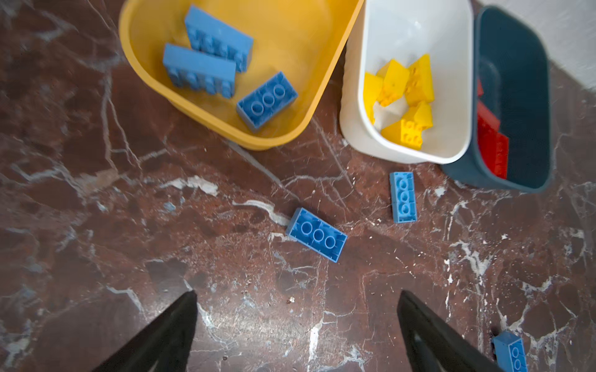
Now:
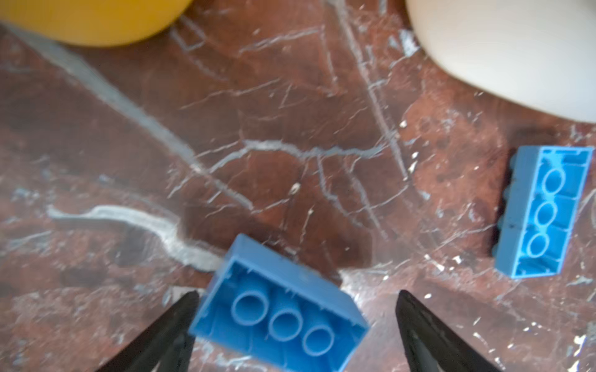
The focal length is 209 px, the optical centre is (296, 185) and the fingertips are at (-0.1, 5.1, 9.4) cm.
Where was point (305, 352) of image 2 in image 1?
[326, 246]
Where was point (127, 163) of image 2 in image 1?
[259, 185]
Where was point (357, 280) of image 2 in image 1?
[340, 229]
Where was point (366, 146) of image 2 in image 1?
[336, 176]
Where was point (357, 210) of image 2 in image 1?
[336, 200]
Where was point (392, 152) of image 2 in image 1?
[345, 177]
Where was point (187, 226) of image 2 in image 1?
[277, 207]
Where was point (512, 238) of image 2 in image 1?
[395, 207]
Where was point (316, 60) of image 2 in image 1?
[316, 149]
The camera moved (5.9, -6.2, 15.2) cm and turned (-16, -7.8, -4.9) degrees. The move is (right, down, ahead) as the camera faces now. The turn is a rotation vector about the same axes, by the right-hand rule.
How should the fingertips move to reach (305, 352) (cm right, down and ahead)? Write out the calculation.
In image 1: (326, 246)
Lens distortion: small
Without the rotation = (326, 246) rotated by (16, 7.8, 4.9) degrees = (351, 190)
Parallax in y = 190 − 352 = -162 px
Pixels from centre = 190 − 185 = 5 px
Depth = (focal length × move down − pixels from centre × move ahead) / parallax = (209 × (-6.2) − 5 × 15.2) / (-162) = (-1295.8 − 76) / (-162) = -1371.8 / (-162) = 8.5 cm
Right of the camera ≈ 0.4 cm
Down from the camera ≈ 6.4 cm
From the fingertips = (right, down, depth) − fingertips = (0.4, 6.4, 8.5) − (-0.1, 5.1, 9.4) = (0.5, 1.3, -0.9) cm
Would closing now pinch that exact spot? yes
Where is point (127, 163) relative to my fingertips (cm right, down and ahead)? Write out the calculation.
In image 1: (259, 185)
Lens distortion: small
Without the rotation = (259, 185) rotated by (16, 7.8, 4.9) degrees = (290, 123)
Parallax in x = 290 − 127 = 163 px
Pixels from centre = 290 − 296 = -6 px
Depth = (focal length × move right − pixels from centre × move ahead) / parallax = (209 × 5.9 − (-6) × 15.2) / 163 = (1233.1 − (-91.2)) / 163 = 1324.3 / 163 = 8.1 cm
Right of the camera = (x − centre x) × depth / focal length = (127 − 296) × 8.1 / 209 = -6.5 cm
Down from the camera = (y − centre y) × depth / focal length = (163 − 185) × 8.1 / 209 = -0.9 cm
From the fingertips = (right, down, depth) − fingertips = (-6.5, -0.9, 8.1) − (-0.1, 5.1, 9.4) = (-6.4, -6.0, -1.3) cm
Would closing now pinch that exact spot? no
